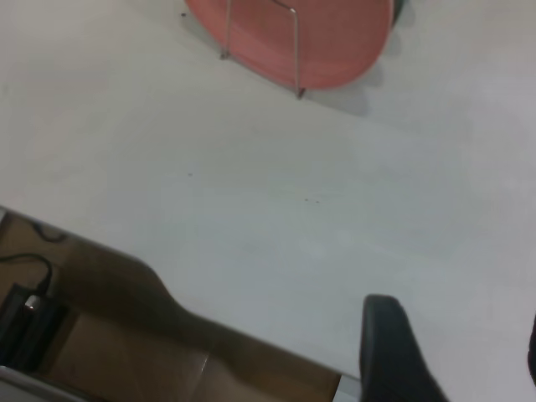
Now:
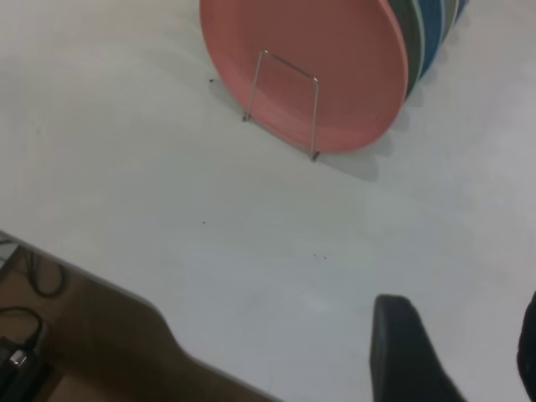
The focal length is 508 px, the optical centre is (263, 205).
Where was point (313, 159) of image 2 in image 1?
[299, 96]
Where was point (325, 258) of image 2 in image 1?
[317, 202]
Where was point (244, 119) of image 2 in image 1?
[222, 57]
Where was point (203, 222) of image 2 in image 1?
[190, 175]
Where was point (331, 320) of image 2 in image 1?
[326, 264]
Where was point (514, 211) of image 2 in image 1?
[512, 135]
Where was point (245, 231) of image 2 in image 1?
[234, 181]
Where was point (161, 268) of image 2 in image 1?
[150, 226]
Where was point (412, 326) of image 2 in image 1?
on the gripper
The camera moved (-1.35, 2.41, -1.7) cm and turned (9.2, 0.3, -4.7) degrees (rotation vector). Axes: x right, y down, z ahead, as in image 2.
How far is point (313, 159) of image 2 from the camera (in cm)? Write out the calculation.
In image 1: (299, 96)
Lens distortion: small
With the camera's turn undone = (299, 96) rotated by (-9.2, -0.3, 4.7) degrees = (301, 182)
Disparity in y = 182 − 159 = 23 px
Pixels from centre = 182 − 205 = -23 px
Depth = (focal length × move down − pixels from centre × move ahead) / disparity = (508 × 2.41 − (-23) × (-1.7)) / 23 = (1224.28 − 39.1) / 23 = 1185.18 / 23 = 51.5 cm
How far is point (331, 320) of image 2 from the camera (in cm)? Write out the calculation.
In image 1: (326, 264)
Lens distortion: small
With the camera's turn undone = (326, 264) rotated by (-9.2, -0.3, 4.7) degrees = (317, 354)
Disparity in y = 354 − 320 = 34 px
Pixels from centre = 354 − 205 = 149 px
Depth = (focal length × move down − pixels from centre × move ahead) / disparity = (508 × 2.41 − 149 × (-1.7)) / 34 = (1224.28 − (-253.3)) / 34 = 1477.58 / 34 = 43.5 cm
